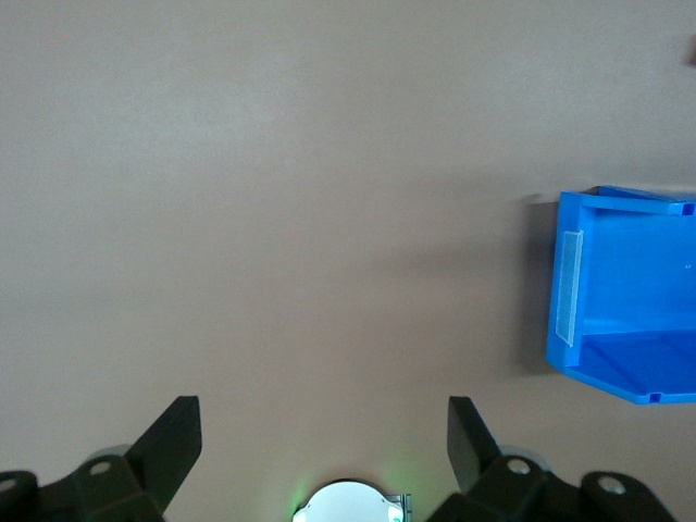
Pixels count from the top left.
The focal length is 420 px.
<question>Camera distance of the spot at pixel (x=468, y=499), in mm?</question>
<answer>88 mm.</answer>
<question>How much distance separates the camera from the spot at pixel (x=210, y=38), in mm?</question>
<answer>528 mm.</answer>
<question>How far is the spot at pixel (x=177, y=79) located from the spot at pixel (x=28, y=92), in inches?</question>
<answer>7.8 in.</answer>
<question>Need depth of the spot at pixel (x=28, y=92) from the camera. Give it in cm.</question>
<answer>54.7 cm.</answer>
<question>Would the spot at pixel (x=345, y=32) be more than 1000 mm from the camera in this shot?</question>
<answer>No.</answer>
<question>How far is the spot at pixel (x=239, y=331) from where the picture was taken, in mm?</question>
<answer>631 mm.</answer>
